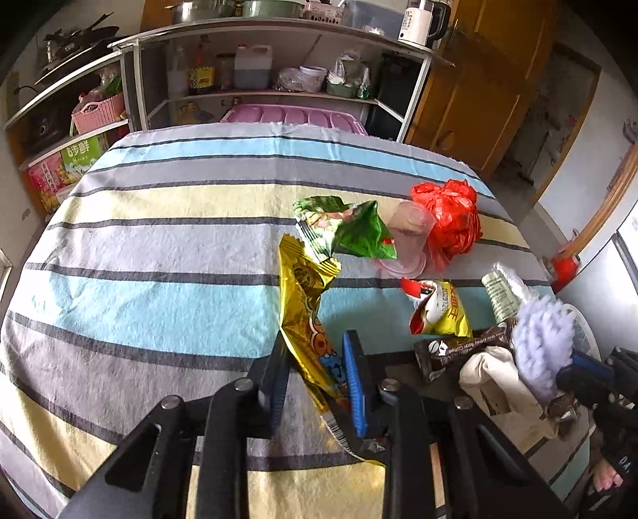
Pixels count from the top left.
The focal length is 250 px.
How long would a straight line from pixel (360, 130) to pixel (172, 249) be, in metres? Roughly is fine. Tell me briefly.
That's roughly 0.88 m.
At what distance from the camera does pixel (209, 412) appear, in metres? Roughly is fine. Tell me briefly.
That's 0.06 m.
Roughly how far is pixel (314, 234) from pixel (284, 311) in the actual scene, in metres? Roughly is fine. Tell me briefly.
Somewhere around 0.05 m.
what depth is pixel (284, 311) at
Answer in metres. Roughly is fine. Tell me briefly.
The depth is 0.11 m.
